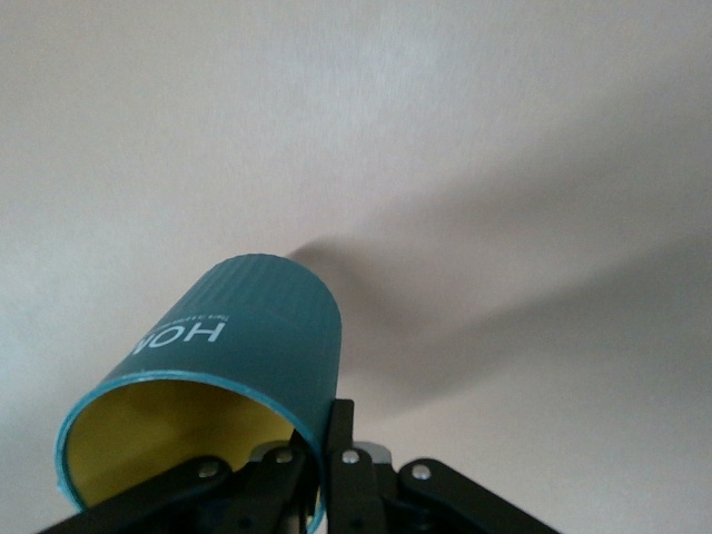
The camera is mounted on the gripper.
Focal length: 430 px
how far away is the cup at column 239, row 361 from the camera in this shot
[A] 22.7 centimetres [B] 11.8 centimetres [C] 6.1 centimetres [D] 43.7 centimetres
B
how far away is pixel column 670, row 473 from the camera in this shot
[A] 92.7 centimetres [B] 46.0 centimetres [C] 22.8 centimetres
C
how far away is pixel column 520, row 451 from the camera in this shot
[A] 59.6 centimetres [B] 92.5 centimetres [C] 38.4 centimetres [D] 24.7 centimetres
D
how far away is pixel column 416, row 254 from the camera in this shot
[A] 22.9 centimetres [B] 15.4 centimetres
A
how far away is pixel column 359, row 25 from the camera in this shot
[A] 12.2 centimetres [B] 33.9 centimetres [C] 7.3 centimetres [D] 20.3 centimetres
D
how far away is pixel column 108, row 366 from the camera in this shot
[A] 50.1 centimetres [B] 31.5 centimetres
B
